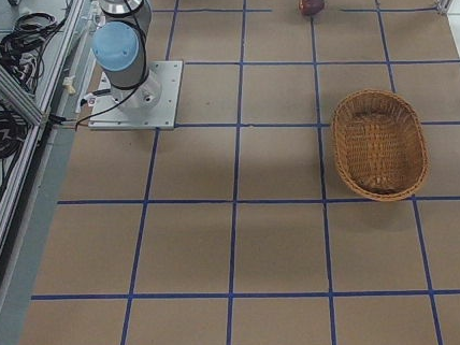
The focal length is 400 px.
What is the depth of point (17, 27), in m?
2.28
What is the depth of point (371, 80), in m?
1.26
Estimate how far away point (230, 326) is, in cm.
91.3
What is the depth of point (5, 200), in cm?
177.3
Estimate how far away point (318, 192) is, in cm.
107.5
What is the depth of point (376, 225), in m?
1.03
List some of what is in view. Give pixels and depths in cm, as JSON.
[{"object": "coiled black cable", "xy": [1, 137], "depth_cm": 199.7}, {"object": "brown wicker basket", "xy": [381, 144], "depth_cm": 112.2}]
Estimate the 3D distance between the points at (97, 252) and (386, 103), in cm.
88.6
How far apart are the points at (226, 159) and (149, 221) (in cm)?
26.2
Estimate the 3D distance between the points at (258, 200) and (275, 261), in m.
0.17
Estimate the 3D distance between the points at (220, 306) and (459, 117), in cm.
86.0
